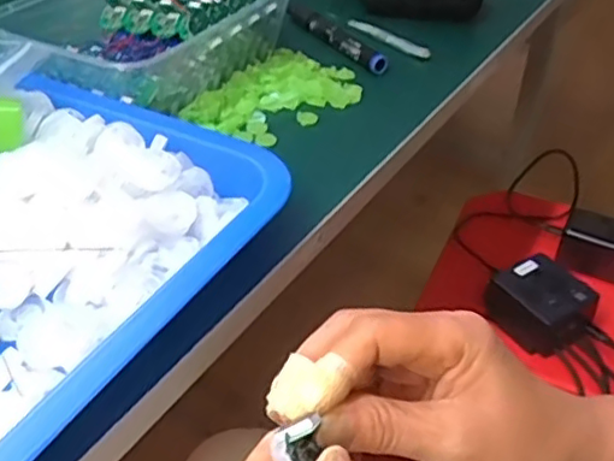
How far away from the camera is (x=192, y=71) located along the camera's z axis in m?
0.494

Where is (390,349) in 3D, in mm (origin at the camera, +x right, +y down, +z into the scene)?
(33, 47, 280)

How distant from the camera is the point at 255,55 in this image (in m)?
0.533

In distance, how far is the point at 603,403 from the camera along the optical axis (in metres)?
0.322

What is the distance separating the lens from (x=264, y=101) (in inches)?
19.75

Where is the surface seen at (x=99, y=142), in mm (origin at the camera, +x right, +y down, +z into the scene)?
(-112, -48, 389)

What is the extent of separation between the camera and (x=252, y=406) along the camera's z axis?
114.7 cm

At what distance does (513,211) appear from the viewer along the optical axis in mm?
799

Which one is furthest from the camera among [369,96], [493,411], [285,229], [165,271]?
[369,96]

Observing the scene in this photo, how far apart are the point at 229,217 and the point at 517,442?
0.573ft

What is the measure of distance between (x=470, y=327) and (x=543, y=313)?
386 mm

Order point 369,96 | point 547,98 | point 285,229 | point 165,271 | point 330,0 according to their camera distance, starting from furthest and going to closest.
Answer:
1. point 547,98
2. point 330,0
3. point 369,96
4. point 285,229
5. point 165,271

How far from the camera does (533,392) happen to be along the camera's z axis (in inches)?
11.63

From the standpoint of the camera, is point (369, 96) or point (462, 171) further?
point (462, 171)

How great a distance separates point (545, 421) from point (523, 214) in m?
0.559

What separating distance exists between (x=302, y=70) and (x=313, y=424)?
0.328 meters

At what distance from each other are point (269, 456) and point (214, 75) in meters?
0.310

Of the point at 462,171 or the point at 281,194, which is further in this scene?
the point at 462,171

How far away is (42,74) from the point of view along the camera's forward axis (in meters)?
0.460

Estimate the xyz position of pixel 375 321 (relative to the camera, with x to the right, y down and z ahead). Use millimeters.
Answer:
(27, 36, 284)

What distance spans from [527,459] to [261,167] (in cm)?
19.7

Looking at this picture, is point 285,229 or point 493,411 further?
point 285,229

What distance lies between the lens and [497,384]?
284mm
